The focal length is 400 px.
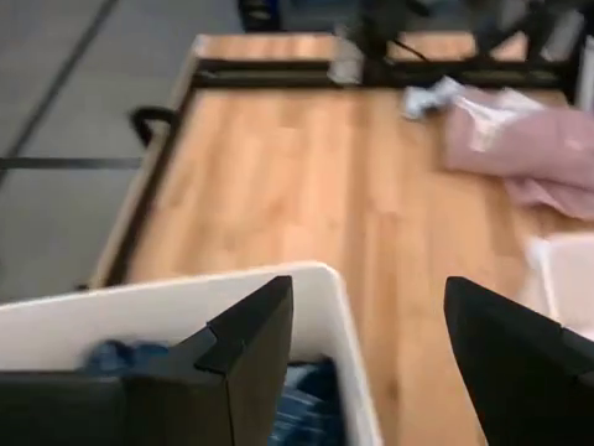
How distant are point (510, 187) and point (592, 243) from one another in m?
0.302

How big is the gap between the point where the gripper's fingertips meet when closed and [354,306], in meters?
0.446

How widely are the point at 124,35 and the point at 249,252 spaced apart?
2.486 metres

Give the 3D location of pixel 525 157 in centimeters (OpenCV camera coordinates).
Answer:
(34.6, -9.9, 58.0)

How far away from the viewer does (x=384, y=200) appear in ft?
2.070

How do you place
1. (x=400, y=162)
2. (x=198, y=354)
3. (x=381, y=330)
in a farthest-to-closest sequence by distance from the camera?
(x=400, y=162)
(x=381, y=330)
(x=198, y=354)

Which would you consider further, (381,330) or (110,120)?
(110,120)

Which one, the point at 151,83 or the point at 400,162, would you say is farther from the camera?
the point at 151,83

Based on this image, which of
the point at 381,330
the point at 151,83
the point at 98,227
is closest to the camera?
the point at 381,330

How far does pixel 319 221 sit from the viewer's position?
24.61 inches

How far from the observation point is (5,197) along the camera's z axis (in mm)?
1907

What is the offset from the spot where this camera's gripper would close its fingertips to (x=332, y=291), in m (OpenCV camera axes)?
(0.011, 0.039, 0.235)

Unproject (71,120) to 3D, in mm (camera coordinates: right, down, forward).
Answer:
(-1153, -524, 2157)

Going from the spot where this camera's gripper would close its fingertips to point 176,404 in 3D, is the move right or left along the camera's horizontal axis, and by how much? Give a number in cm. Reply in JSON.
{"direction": "left", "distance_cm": 3.2}

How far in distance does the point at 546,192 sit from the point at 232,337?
641 mm

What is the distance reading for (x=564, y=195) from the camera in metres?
0.571

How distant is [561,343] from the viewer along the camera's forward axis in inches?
2.58

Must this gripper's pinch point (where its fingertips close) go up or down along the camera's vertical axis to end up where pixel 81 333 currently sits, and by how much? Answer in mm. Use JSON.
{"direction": "down", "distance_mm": 83}

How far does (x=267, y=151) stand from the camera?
2.366 ft

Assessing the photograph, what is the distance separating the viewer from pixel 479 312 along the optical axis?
82 mm

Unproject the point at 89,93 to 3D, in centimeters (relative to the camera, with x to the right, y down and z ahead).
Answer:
(-111.6, -70.0, 226.8)

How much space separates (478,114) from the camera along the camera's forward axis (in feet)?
1.978

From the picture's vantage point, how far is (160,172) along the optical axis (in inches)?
28.53

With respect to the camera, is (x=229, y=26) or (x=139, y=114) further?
(x=229, y=26)

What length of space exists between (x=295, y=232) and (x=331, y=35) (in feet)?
1.689

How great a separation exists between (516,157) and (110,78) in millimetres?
2324

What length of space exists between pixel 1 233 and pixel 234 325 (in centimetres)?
211.2
